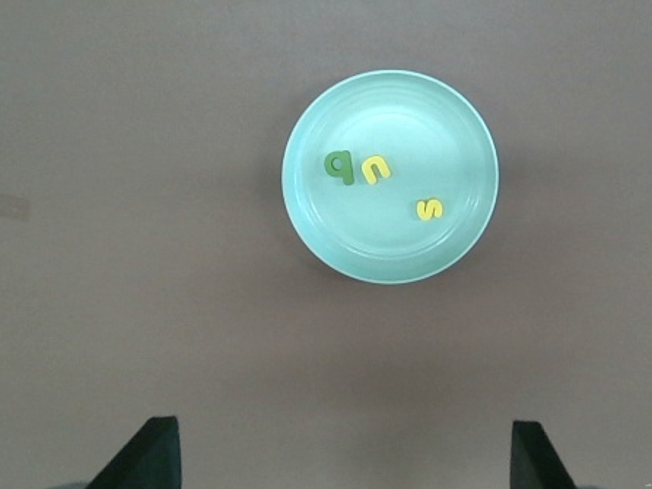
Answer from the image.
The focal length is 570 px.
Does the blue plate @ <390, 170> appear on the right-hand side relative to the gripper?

yes

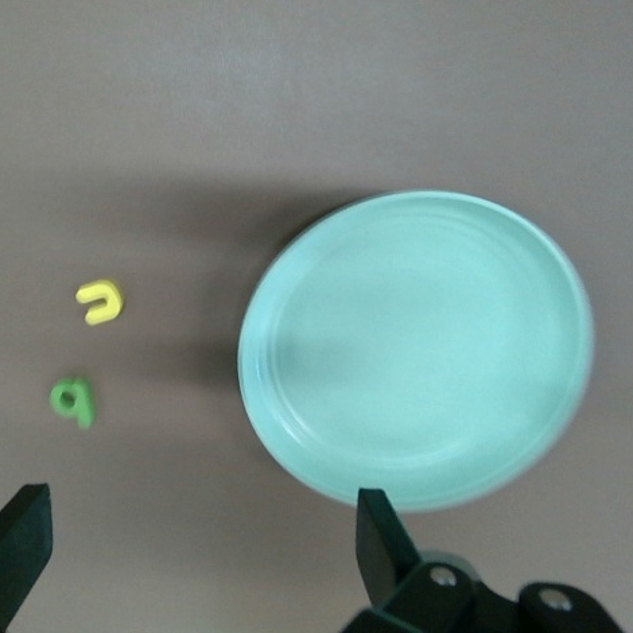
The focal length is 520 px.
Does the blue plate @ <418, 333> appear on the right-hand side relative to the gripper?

yes

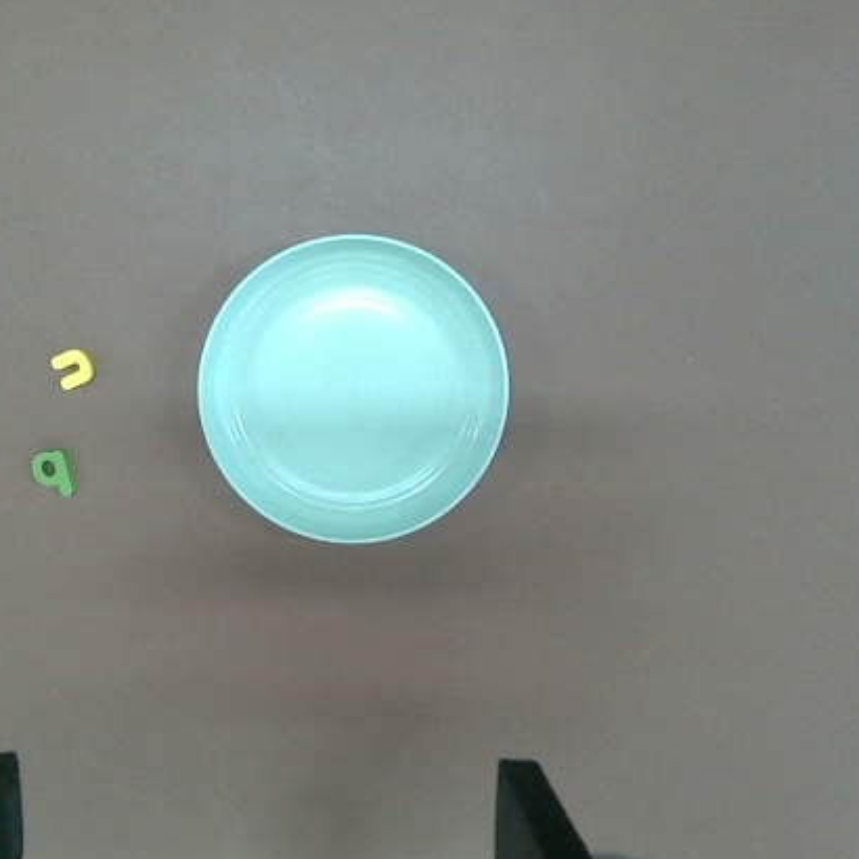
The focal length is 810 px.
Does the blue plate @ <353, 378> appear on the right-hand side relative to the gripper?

yes

